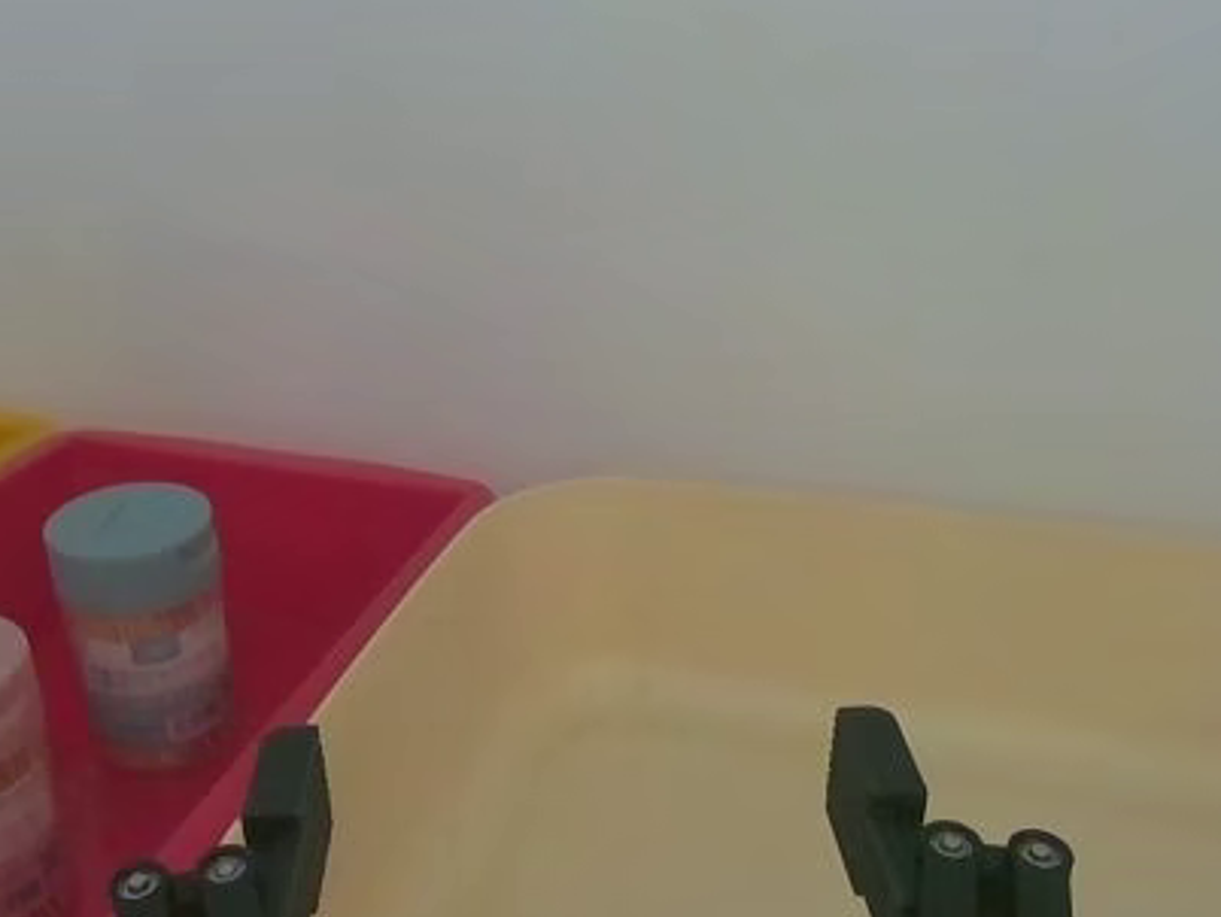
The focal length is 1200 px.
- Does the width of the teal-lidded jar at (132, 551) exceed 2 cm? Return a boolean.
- True
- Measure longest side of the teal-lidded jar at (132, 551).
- The estimated length of the teal-lidded jar at (132, 551) is 8.8 cm.
